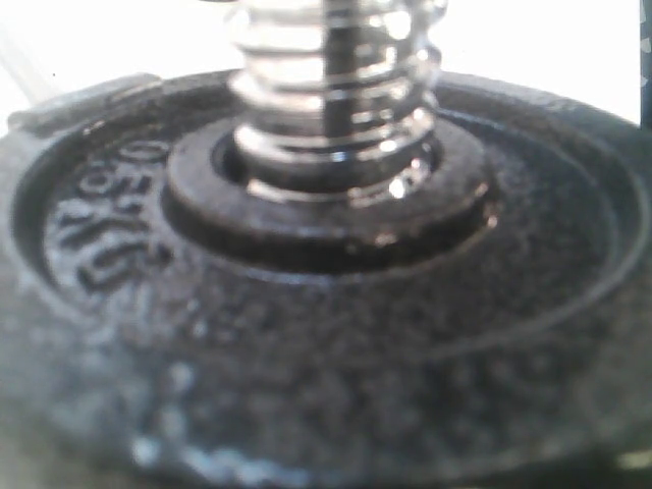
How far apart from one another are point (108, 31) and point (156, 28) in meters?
0.02

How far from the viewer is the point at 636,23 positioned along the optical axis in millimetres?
311

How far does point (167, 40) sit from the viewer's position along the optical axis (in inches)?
9.48

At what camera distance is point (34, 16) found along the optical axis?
225 millimetres

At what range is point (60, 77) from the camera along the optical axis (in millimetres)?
223

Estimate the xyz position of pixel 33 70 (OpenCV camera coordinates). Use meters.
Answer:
(-0.127, -0.066, 0.222)

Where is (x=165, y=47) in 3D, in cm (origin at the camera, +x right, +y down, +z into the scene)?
(-7.5, -8.3, 24.0)

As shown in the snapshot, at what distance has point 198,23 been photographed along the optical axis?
0.25 m

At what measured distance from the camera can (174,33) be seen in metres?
0.24

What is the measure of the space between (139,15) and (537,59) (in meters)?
0.22

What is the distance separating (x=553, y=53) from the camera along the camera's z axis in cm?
29.6

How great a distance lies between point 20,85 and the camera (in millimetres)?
221

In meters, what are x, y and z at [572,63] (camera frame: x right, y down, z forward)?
(0.146, -0.093, 0.298)

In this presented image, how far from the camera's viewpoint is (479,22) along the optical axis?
0.29 meters

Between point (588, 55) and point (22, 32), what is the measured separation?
0.987 feet
